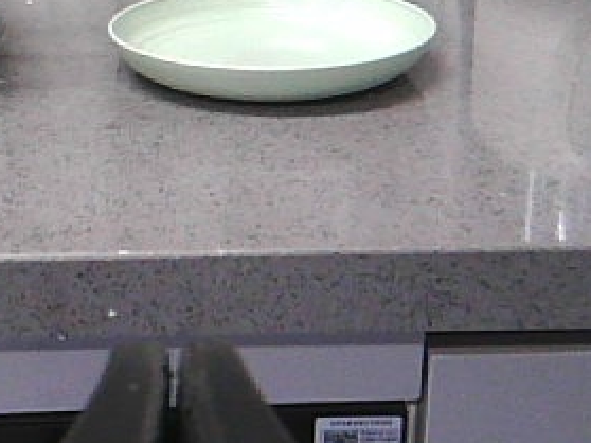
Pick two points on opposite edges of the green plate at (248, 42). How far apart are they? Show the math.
Real size ~ 19.0 cm
Opposite edges: (115, 42), (428, 42)
Apparent size = 428 - 115 = 313 px
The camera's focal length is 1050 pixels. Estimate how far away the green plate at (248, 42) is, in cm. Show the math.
Distance = focal length * real size / apparent size = 1050 * 19.0 / 313 = 63.7 cm
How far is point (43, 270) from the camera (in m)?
0.431
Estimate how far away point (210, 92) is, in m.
0.583
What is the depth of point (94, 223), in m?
0.457
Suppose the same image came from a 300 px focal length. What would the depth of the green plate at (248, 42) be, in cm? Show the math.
Distance = focal length * real size / apparent size = 300 * 19.0 / 313 = 18.2 cm
